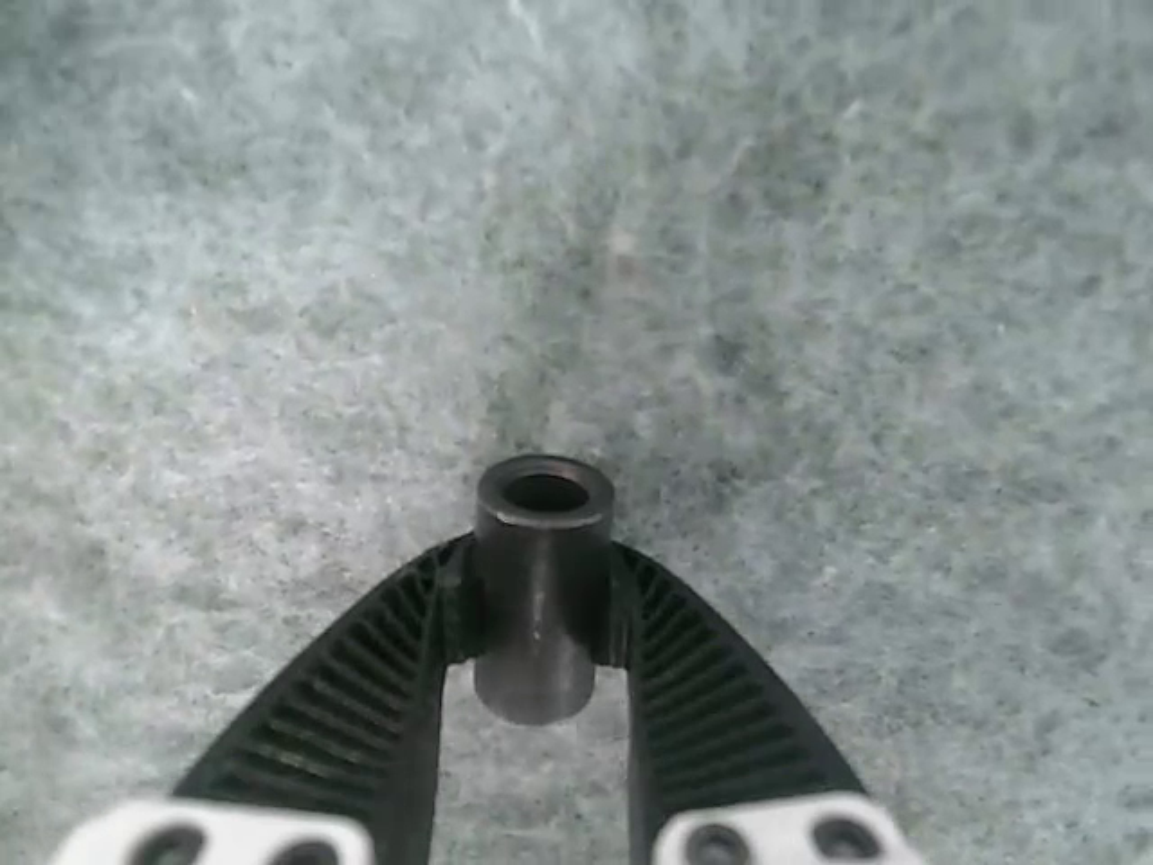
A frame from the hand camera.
How far does the dark sleeve extend at its longest? (Unit: centimeters) -> 3.9 cm
If I'm looking through this camera, how far away is the dark sleeve? (Unit: centimeters) -> 10.6 cm
Looking at the dark sleeve, how wide is it? (Unit: centimeters) -> 2.1 cm
